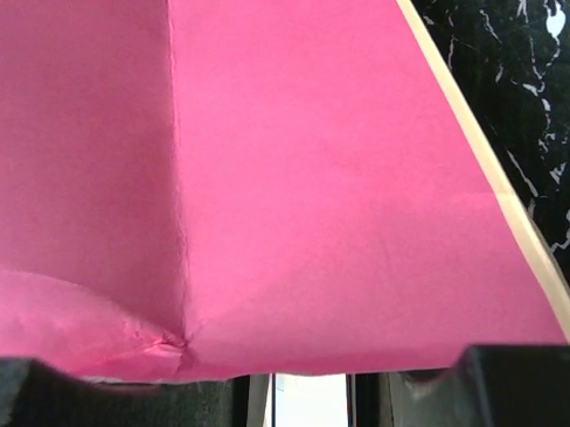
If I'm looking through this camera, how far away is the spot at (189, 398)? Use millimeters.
63 millimeters.

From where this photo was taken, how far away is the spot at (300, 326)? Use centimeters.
8.0 centimeters.

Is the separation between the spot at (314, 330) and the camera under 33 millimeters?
Nope.

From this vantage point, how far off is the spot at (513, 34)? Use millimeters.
144 millimeters.

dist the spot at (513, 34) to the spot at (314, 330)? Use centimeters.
11.5 centimeters.

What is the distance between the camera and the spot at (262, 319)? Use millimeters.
81 millimeters.

